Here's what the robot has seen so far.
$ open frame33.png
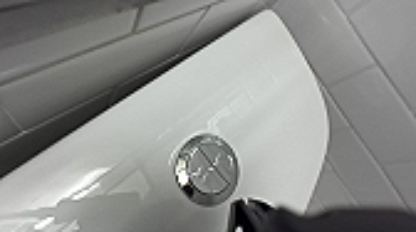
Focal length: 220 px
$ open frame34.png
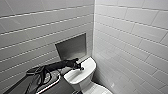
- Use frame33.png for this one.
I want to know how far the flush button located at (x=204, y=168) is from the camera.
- Estimated at 19.8cm.
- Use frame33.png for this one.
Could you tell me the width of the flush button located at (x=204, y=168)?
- That'd be about 5.9cm.
